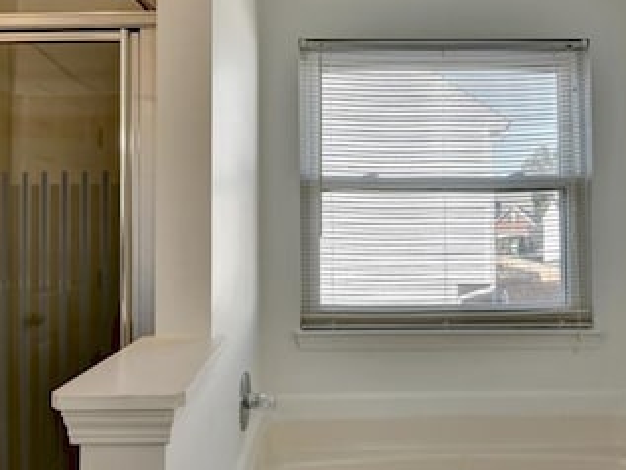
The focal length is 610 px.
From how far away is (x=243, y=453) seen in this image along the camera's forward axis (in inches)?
64.3

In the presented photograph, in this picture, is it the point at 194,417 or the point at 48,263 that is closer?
the point at 194,417

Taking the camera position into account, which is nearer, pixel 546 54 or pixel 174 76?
pixel 174 76

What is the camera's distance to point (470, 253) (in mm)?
2216

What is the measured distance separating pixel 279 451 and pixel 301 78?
4.40 feet

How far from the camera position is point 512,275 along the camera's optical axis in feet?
7.23

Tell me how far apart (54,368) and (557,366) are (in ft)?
5.65

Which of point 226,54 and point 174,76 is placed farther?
point 226,54

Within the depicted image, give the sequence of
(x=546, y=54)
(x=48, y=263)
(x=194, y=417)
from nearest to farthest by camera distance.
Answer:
1. (x=194, y=417)
2. (x=48, y=263)
3. (x=546, y=54)

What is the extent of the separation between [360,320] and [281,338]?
0.30 meters

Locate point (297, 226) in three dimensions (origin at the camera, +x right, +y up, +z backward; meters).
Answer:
(-0.06, 0.03, -2.24)

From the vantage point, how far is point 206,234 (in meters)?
1.17

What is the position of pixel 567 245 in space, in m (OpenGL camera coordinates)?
(0.94, -0.04, -2.21)

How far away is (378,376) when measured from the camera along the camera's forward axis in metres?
2.23

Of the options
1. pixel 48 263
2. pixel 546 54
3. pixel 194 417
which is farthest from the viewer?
pixel 546 54

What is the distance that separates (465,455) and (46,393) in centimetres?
141

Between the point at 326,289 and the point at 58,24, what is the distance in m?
1.27

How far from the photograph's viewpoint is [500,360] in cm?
223

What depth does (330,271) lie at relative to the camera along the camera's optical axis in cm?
223

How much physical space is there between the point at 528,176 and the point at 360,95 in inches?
27.0

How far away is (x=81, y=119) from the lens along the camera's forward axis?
1.35 m

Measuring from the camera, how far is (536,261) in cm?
221

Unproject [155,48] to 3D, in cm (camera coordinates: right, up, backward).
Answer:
(-33, 39, -129)
